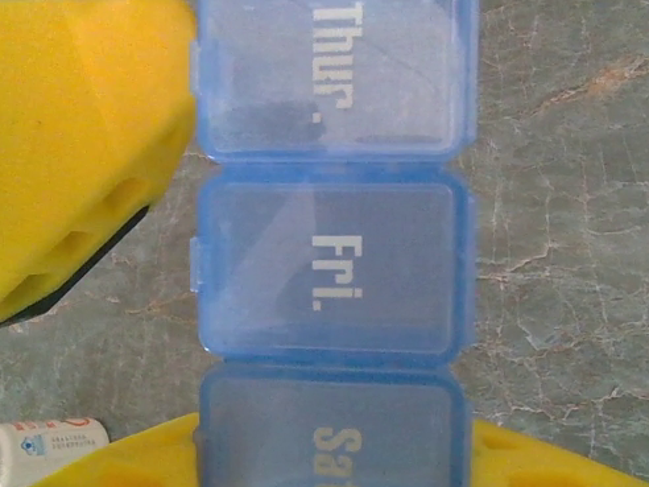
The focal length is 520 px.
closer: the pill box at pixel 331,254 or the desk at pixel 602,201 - the pill box
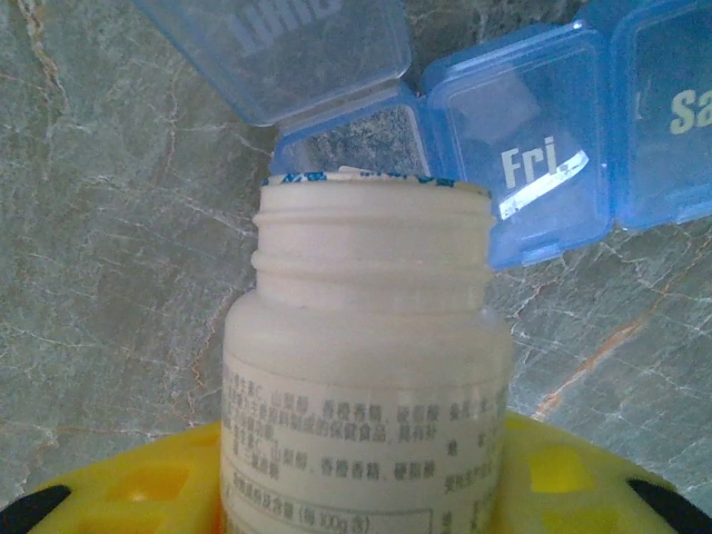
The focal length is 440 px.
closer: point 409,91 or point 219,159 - point 409,91
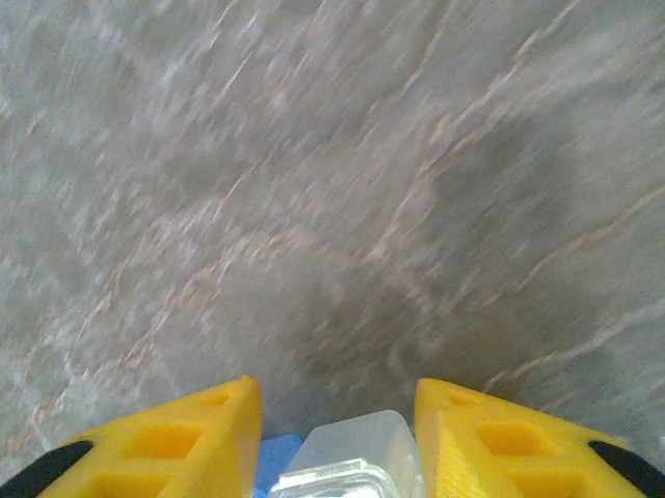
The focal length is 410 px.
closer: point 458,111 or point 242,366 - point 458,111
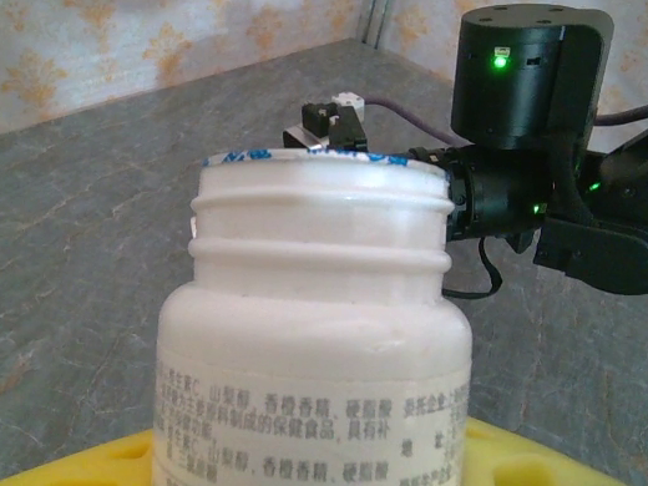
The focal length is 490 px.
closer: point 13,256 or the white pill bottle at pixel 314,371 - the white pill bottle at pixel 314,371
